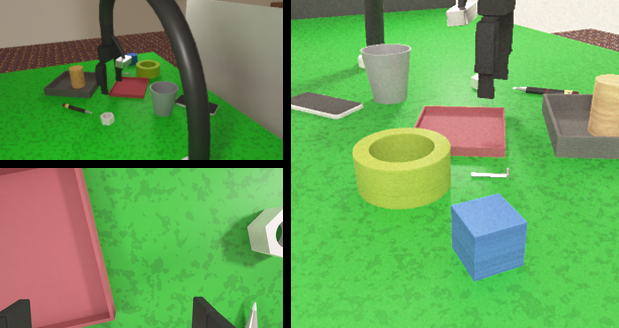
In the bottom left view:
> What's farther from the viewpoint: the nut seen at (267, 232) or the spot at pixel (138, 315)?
the spot at pixel (138, 315)
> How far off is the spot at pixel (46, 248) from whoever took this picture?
14 cm
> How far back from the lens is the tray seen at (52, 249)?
14 cm
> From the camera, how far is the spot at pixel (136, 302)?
15 cm
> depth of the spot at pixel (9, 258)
13 cm
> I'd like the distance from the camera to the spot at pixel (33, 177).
13 cm
